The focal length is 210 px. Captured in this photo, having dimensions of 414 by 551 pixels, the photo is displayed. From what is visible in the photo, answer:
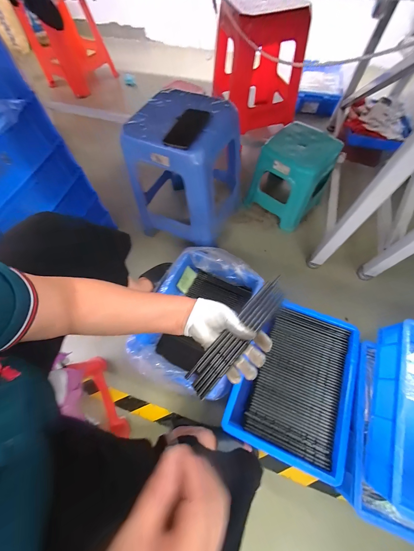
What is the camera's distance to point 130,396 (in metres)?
0.687

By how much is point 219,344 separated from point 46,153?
69.7 centimetres

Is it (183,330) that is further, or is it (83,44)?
(83,44)

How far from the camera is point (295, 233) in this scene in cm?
95.4

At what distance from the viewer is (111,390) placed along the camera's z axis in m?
0.693

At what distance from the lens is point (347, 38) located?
88.6 centimetres

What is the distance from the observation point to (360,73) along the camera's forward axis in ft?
3.174

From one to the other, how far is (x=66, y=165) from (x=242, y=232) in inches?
26.60

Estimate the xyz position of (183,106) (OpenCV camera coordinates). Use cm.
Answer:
(-7.0, -50.1, 62.2)

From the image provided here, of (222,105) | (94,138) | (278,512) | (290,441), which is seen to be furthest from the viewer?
(94,138)

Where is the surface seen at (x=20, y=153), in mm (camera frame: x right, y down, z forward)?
(-469, -309, 530)

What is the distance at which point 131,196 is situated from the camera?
3.663ft

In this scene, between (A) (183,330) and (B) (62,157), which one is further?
(B) (62,157)

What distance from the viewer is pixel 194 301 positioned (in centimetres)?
37.7

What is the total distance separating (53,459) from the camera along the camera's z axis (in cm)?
29.6

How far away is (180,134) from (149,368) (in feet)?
2.206

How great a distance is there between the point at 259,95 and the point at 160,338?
57.76 inches

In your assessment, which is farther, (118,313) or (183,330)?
(183,330)

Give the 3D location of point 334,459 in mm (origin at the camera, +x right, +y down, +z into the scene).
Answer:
(328, 472, 539)

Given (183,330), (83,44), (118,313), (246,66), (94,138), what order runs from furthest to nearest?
(83,44)
(94,138)
(246,66)
(183,330)
(118,313)

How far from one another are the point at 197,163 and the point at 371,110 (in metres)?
0.867

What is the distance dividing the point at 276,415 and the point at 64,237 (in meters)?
0.720

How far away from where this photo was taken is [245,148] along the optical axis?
3.454 ft
